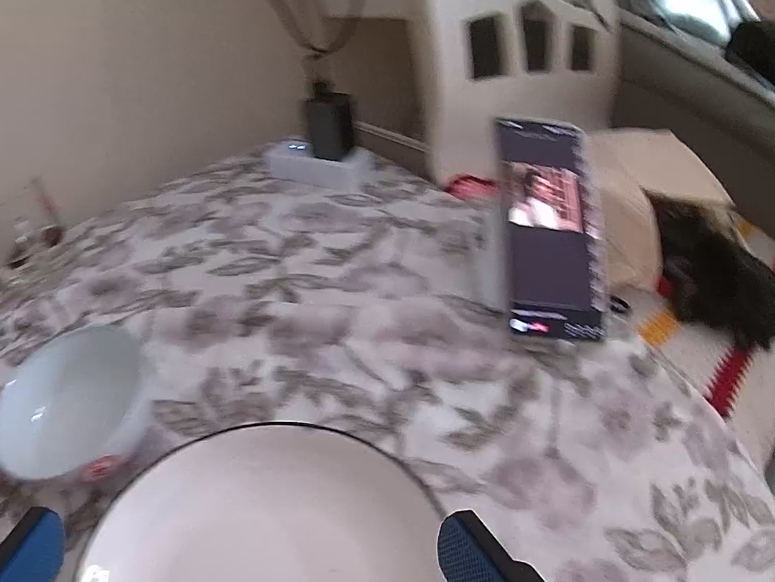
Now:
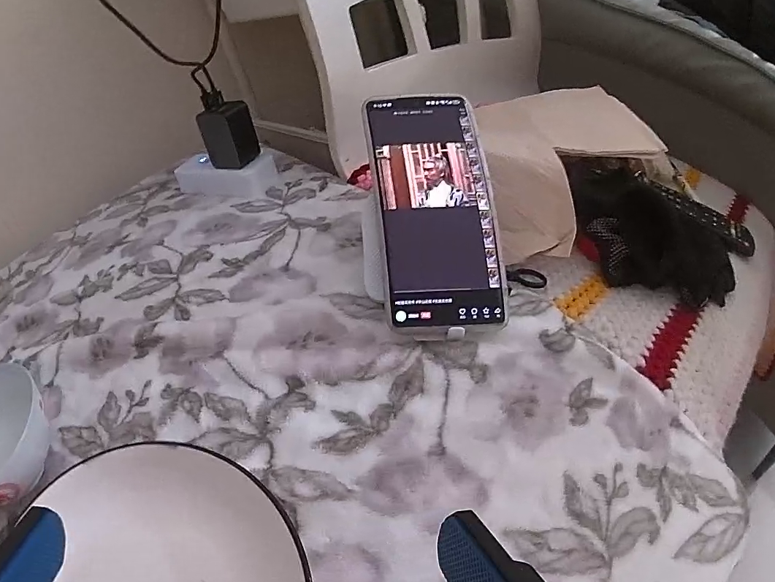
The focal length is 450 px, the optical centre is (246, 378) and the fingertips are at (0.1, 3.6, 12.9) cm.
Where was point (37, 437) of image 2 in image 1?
[142, 407]
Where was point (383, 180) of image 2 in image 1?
[508, 195]
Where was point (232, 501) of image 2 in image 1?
[373, 487]
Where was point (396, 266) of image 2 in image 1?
[517, 277]
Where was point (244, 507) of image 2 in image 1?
[387, 493]
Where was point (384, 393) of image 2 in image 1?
[503, 396]
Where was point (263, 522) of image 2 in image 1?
[407, 509]
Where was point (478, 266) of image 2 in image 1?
[584, 288]
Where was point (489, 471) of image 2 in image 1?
[594, 476]
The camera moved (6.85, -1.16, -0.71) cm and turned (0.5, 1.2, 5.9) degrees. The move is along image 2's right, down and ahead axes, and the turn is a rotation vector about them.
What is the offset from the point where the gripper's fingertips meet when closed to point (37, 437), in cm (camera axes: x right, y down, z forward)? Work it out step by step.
Match in image 1: (142, 407)
Lens distortion: too large to triangulate
Estimated depth ≈ 25.3 cm
Right of the camera ≈ -12.8 cm
Down from the camera ≈ 3.6 cm
From the fingertips = (right, down, depth) − fingertips = (-12.8, 3.6, 25.3) − (0.1, 3.6, 12.9) = (-12.9, 0.0, 12.4) cm
Is that point where the fingertips would close? no
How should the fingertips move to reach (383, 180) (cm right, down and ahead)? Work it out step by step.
Match in image 1: (508, 195)
Lens distortion: too large to triangulate
Estimated depth ≈ 25.3 cm
Right of the camera ≈ 8.6 cm
Down from the camera ≈ -12.4 cm
From the fingertips = (right, down, depth) − fingertips = (8.6, -12.4, 25.3) − (0.1, 3.6, 12.9) = (8.5, -16.0, 12.4) cm
Is that point where the fingertips would close? no
